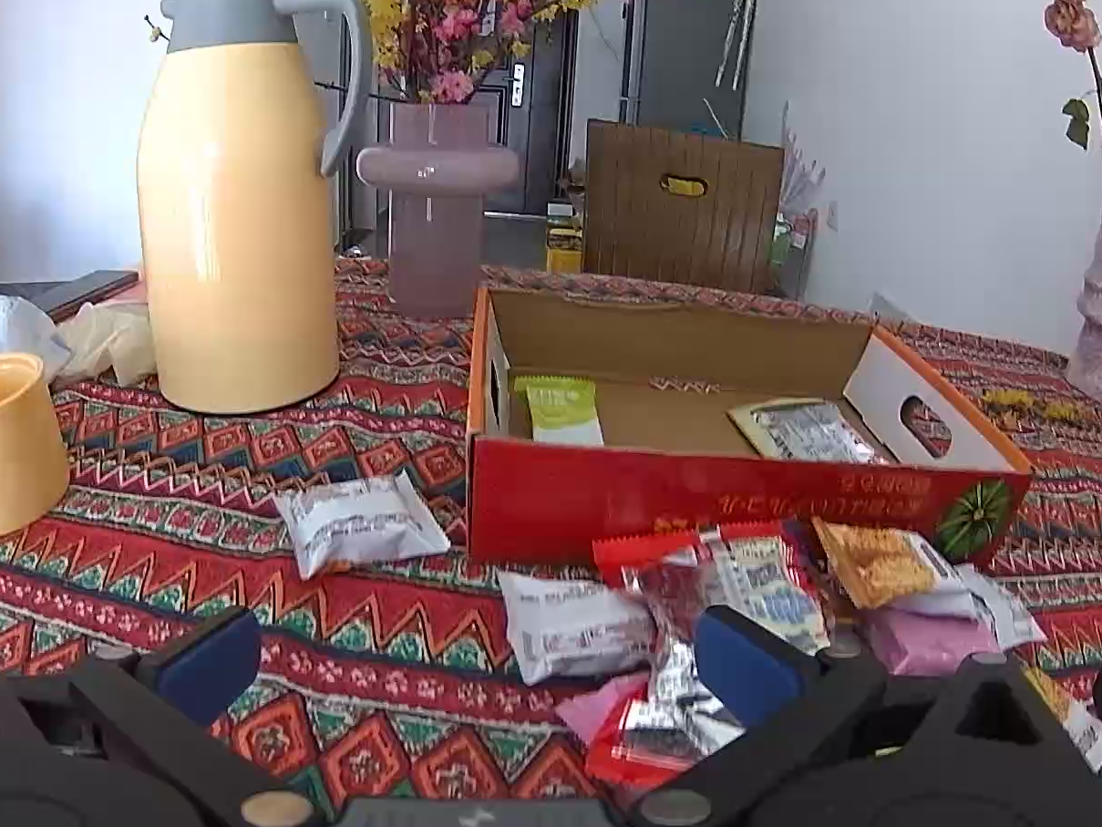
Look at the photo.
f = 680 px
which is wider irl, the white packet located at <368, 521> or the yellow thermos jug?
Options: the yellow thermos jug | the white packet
the yellow thermos jug
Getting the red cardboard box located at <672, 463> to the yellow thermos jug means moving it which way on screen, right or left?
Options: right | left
left
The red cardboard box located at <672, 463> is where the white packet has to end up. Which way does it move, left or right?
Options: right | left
right
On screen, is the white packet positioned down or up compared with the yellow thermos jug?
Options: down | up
down
